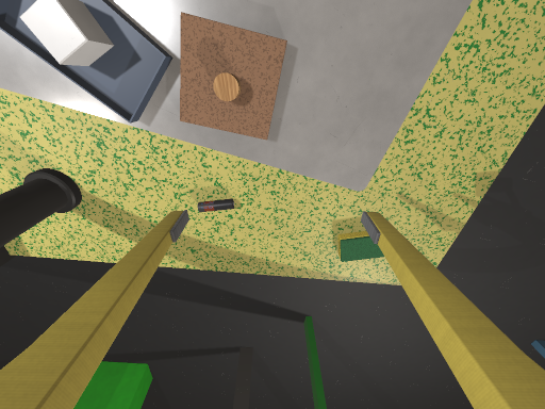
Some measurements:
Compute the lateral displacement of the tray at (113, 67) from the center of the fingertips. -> left: 24.7 cm
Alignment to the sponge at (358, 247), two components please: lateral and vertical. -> right: 18.3 cm / down: 26.7 cm
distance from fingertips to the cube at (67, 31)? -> roughly 37.3 cm
